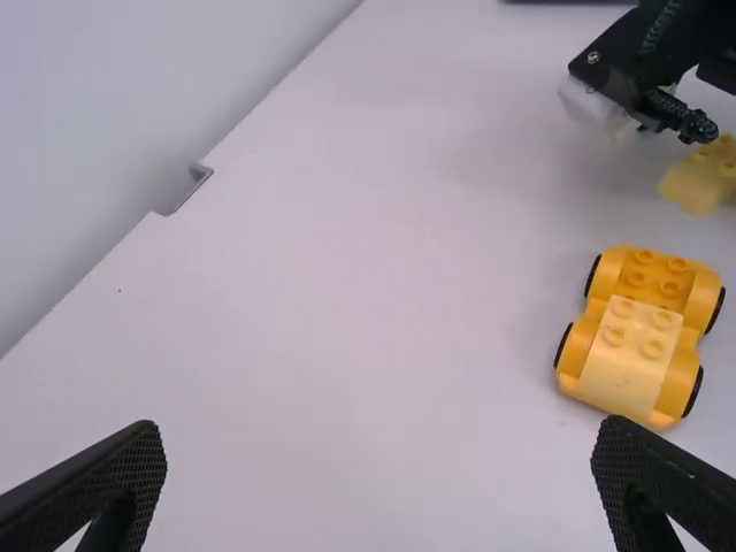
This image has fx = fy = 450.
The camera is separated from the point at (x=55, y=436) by 12.1 in.
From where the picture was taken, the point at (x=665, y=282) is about 9.1 in away.
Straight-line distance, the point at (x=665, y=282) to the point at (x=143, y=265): 15.2 in.
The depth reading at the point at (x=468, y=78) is 16.5 in.
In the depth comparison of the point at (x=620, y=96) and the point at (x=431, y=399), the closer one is the point at (x=620, y=96).
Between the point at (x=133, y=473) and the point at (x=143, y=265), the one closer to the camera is the point at (x=133, y=473).
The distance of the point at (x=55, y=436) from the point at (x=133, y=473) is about 11.5 in.
